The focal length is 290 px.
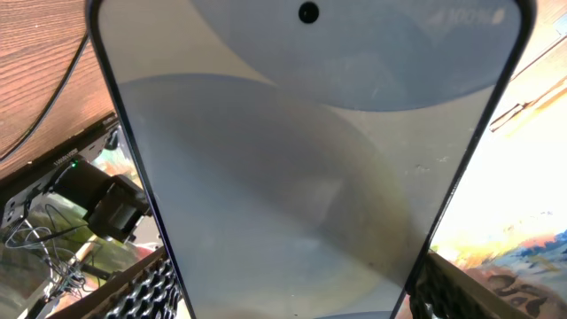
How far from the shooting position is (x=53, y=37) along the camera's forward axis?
0.289 m

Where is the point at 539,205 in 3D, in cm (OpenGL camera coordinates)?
(97.5, -17.2, -108.7)

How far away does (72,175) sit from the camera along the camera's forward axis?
16.67 inches

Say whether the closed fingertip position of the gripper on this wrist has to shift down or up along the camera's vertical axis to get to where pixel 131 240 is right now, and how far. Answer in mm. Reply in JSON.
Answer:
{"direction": "down", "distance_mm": 86}

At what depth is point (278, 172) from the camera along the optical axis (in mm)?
67

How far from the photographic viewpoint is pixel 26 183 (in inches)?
14.57

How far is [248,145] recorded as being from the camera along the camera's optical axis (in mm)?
64

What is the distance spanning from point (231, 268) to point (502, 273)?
1.697 meters

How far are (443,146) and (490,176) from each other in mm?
1213

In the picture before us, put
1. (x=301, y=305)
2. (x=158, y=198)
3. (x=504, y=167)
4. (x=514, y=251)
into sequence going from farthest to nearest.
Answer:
(x=514, y=251)
(x=504, y=167)
(x=301, y=305)
(x=158, y=198)

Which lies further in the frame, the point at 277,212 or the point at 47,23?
the point at 47,23

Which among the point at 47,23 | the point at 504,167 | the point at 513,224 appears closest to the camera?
the point at 47,23

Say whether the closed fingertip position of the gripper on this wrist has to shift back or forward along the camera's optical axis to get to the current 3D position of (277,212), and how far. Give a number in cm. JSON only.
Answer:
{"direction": "back", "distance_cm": 2.2}

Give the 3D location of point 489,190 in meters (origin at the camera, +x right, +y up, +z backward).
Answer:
(0.775, -0.117, -1.078)

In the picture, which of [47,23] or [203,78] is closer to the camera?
[203,78]

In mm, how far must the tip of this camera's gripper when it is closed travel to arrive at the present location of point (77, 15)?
349

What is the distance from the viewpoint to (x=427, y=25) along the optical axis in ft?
0.161

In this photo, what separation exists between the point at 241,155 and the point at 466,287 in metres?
0.060

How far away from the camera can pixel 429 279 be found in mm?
80

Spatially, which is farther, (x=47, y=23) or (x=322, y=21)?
(x=47, y=23)

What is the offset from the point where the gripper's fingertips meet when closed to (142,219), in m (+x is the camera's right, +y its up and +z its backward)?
(-0.213, -0.055, -0.336)

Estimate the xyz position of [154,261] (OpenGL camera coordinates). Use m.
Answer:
(-0.035, -0.027, -0.077)

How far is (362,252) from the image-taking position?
3.14 inches

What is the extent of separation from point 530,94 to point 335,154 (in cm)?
105.7

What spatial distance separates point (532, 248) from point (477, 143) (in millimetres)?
1593

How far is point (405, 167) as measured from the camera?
0.211ft
